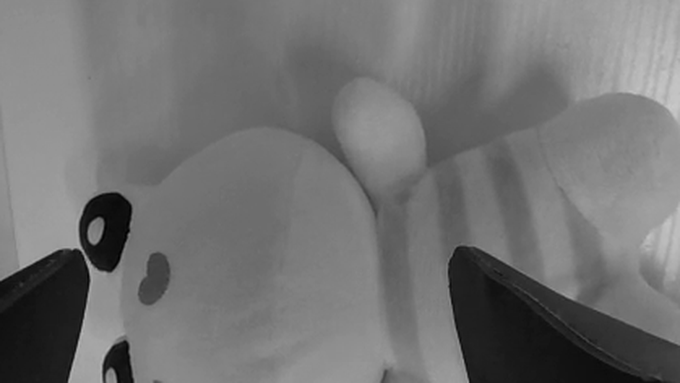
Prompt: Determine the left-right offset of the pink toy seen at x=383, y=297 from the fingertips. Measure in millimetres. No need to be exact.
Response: right: 36 mm

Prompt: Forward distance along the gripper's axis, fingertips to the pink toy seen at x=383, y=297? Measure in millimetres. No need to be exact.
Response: 17 mm

